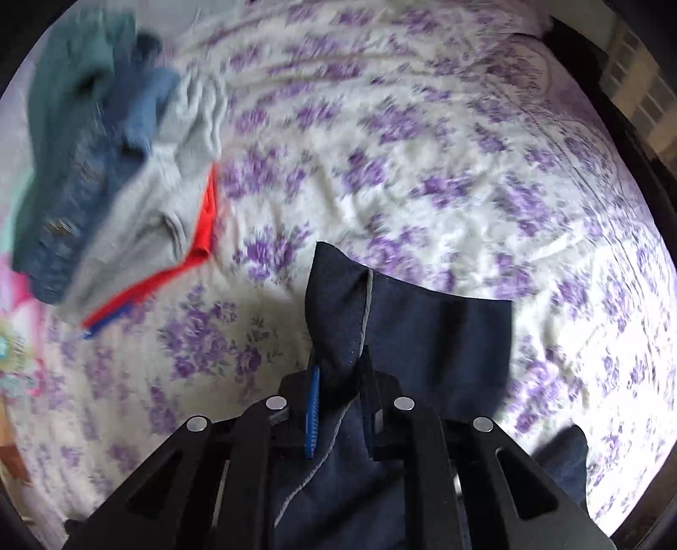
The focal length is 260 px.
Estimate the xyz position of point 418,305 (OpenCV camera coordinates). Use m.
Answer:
(0.051, 0.011, 0.165)

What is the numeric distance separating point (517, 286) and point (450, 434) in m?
0.154

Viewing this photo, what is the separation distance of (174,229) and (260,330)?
0.109 metres

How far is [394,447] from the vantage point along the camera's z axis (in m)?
0.063

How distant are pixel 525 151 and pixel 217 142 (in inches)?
12.20

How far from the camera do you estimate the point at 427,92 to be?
237mm

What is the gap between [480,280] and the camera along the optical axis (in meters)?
0.175

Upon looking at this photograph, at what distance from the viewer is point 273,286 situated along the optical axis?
0.187 meters

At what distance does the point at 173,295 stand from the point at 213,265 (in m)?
0.047

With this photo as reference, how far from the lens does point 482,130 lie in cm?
21.9

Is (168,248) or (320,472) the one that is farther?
(168,248)

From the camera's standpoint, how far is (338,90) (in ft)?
0.766

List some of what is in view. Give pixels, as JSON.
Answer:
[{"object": "leg hem", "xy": [338, 305]}]

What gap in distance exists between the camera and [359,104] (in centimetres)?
23.1

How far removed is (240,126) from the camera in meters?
0.240

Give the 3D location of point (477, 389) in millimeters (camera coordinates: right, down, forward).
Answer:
(88, 65, 142)

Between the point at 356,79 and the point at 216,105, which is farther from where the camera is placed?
the point at 356,79

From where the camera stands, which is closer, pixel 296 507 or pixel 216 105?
pixel 296 507
